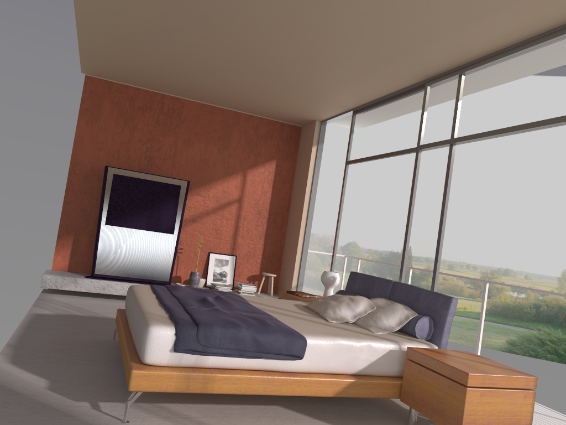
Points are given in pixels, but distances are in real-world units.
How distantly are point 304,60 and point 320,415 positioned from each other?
363 cm

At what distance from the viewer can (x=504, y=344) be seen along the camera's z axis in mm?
21913

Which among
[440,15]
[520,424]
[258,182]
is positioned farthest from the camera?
[258,182]

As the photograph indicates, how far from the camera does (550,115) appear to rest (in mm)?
22254

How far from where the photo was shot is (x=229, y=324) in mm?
3186

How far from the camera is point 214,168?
787cm

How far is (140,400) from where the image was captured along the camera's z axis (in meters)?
3.25

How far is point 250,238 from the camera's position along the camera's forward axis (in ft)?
26.5

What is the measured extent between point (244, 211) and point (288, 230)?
0.82 meters

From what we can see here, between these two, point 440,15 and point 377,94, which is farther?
point 377,94

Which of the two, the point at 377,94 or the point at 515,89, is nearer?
the point at 377,94

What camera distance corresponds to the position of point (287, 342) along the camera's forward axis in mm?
3257

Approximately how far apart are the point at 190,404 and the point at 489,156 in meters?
22.5

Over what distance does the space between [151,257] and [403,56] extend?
4.37 meters

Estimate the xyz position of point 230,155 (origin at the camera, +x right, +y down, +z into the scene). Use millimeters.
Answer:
(-848, -929, 7956)

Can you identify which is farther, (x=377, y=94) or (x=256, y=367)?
(x=377, y=94)

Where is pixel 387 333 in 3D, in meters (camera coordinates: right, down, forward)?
(0.83, 0.96, 3.90)

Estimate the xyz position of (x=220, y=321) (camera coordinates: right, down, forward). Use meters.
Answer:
(-0.41, 0.72, 3.23)

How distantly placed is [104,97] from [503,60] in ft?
17.9

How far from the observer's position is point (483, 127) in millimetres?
23107

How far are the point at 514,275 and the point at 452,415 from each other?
2131 centimetres

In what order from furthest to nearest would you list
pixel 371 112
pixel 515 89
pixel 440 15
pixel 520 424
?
pixel 515 89 → pixel 371 112 → pixel 440 15 → pixel 520 424

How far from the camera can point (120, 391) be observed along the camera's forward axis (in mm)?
3366
